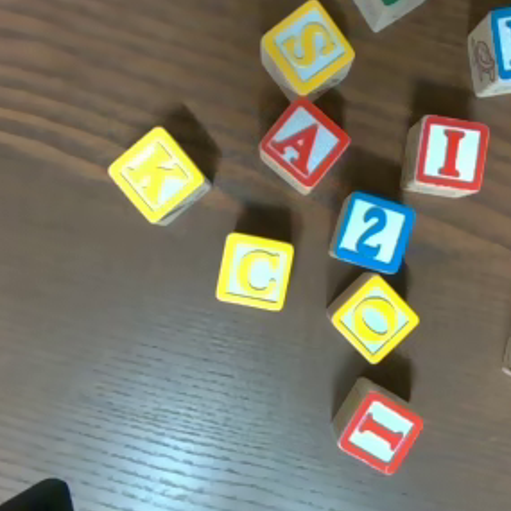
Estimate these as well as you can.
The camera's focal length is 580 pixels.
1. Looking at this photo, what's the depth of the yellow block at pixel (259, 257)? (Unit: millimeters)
251
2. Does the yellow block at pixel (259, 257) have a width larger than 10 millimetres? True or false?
true
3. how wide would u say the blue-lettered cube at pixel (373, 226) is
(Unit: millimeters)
31
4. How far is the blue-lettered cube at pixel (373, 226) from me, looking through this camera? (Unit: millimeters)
254
